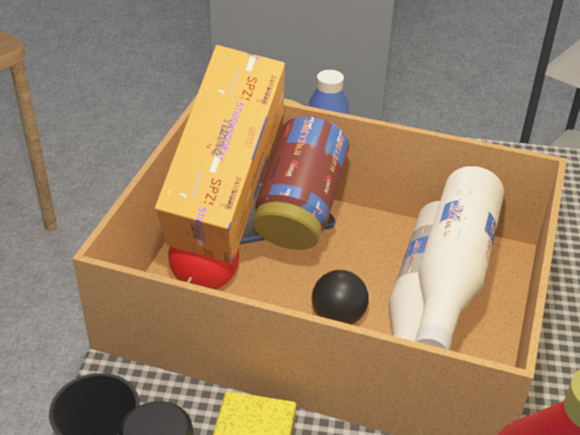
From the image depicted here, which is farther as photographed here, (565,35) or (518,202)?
(565,35)

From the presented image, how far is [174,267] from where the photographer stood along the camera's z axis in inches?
34.38

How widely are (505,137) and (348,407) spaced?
5.311ft

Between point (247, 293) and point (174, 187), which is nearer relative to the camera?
point (174, 187)

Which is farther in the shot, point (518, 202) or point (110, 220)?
point (518, 202)

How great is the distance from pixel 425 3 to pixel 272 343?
89.07 inches

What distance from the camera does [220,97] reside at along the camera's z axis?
804 mm

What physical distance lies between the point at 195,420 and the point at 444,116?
168.6 centimetres

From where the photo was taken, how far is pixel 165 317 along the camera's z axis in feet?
2.556

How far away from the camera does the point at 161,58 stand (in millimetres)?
2529

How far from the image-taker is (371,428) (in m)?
0.784

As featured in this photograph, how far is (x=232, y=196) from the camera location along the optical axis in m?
0.767

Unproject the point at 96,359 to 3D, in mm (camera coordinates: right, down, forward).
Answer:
(-185, 136, 838)

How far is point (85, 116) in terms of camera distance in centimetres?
229.9

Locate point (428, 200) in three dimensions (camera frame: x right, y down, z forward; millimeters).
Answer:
(154, -19, 978)

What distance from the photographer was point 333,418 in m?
0.792

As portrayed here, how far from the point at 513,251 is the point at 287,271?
25.0cm
